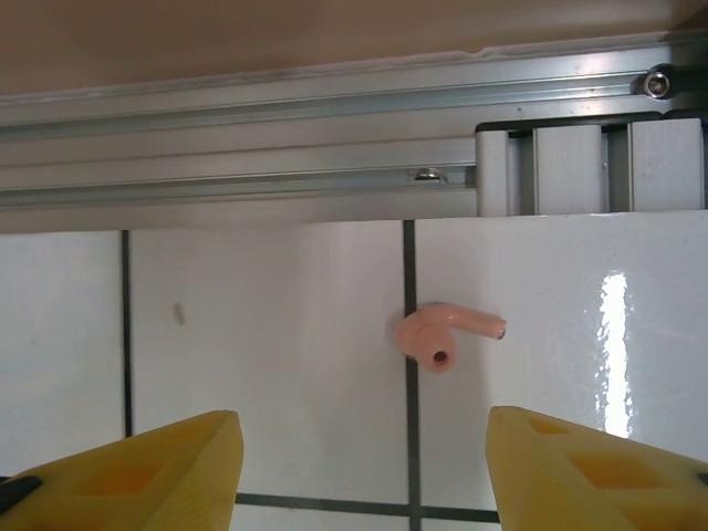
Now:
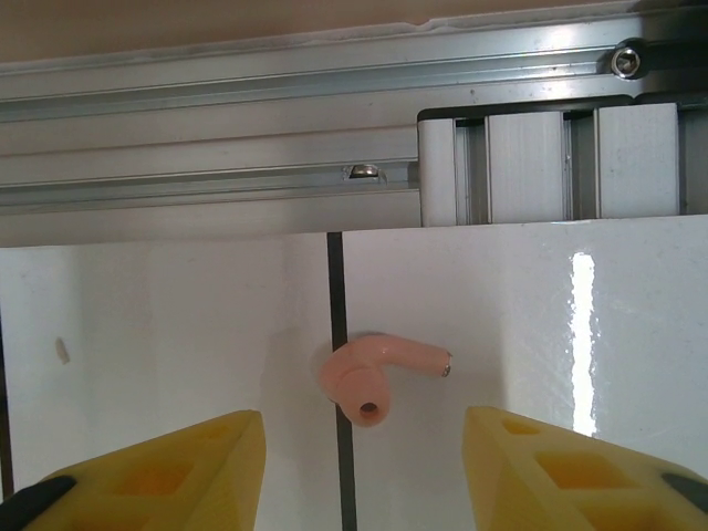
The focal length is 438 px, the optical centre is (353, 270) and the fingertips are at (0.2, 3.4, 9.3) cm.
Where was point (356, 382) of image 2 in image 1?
[430, 335]
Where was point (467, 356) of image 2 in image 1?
[519, 323]
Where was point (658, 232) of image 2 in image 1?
[683, 223]
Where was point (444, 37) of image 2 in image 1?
[495, 63]
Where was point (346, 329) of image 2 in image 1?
[416, 299]
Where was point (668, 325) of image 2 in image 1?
[692, 302]
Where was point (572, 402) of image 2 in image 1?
[608, 366]
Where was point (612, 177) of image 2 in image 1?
[643, 180]
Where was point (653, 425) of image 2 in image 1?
[680, 387]
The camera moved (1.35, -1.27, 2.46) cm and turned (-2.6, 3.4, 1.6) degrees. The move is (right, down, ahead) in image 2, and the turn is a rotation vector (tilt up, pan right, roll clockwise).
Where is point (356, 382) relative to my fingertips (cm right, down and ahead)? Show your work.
In image 1: (430, 335)
Lens distortion: small
Corrected for the turn = (430, 335) rotated by (2.6, -3.4, -1.6) degrees = (405, 313)
Shift in y = 313 − 382 = -69 px
Pixels from centre = 313 − 270 = 43 px
Depth = (focal length × move down − pixels from centre × move ahead) / shift = (438 × (-1.27) − 43 × 2.46) / (-69) = (-556.26 − 105.78) / (-69) = -662.04 / (-69) = 9.6 cm
Right of the camera = (x − centre x) × depth / focal length = (356 − 353) × 9.6 / 438 = 0.1 cm
Down from the camera = (y − centre y) × depth / focal length = (382 − 270) × 9.6 / 438 = 2.5 cm
Offset = (right, down, depth) − fingertips = (0.1, 2.5, 9.6) − (0.2, 3.4, 9.3) = (-0.1, -0.9, 0.3) cm
Between the fingers? maybe
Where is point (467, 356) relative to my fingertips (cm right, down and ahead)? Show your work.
In image 1: (519, 323)
Lens distortion: small
Corrected for the turn = (519, 323) rotated by (2.6, -3.4, -1.6) degrees = (490, 298)
Shift in y = 298 − 356 = -58 px
Pixels from centre = 298 − 270 = 28 px
Depth = (focal length × move down − pixels from centre × move ahead) / shift = (438 × (-1.27) − 28 × 2.46) / (-58) = (-556.26 − 68.88) / (-58) = -625.14 / (-58) = 10.8 cm
Right of the camera = (x − centre x) × depth / focal length = (467 − 353) × 10.8 / 438 = 2.8 cm
Down from the camera = (y − centre y) × depth / focal length = (356 − 270) × 10.8 / 438 = 2.1 cm
Offset = (right, down, depth) − fingertips = (2.8, 2.1, 10.8) − (0.2, 3.4, 9.3) = (2.6, -1.3, 1.5) cm
Between the fingers? no
